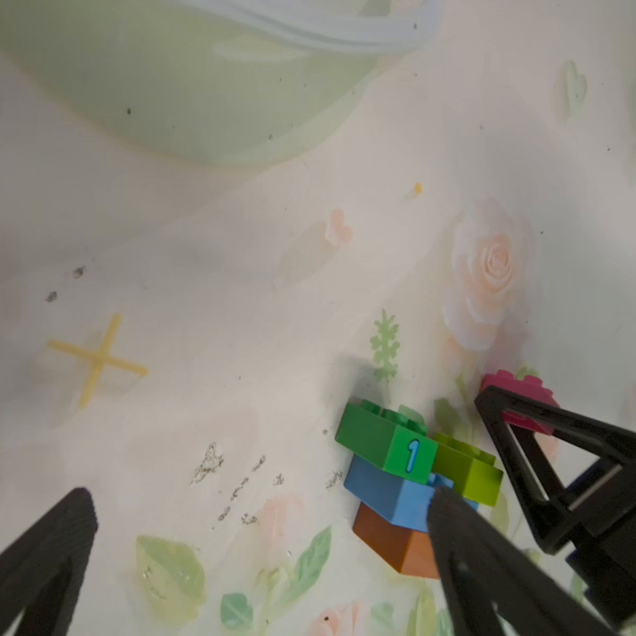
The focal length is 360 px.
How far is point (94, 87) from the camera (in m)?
0.122
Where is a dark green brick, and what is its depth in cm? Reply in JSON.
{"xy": [372, 440], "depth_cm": 16.4}
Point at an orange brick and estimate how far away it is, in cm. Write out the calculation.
Location: (389, 541)
Endpoints: (388, 564), (405, 528)
Size in the image = √((405 - 388)² + (564 - 528)²) = 40 px
Physical size ≈ 1.8 cm
Distance = focal length · physical size / size in the image = 360 · 1.8 / 40 = 16.2 cm
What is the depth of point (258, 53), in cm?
14.9
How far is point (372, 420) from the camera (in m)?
0.168
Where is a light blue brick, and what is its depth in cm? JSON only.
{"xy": [389, 495], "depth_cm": 16.5}
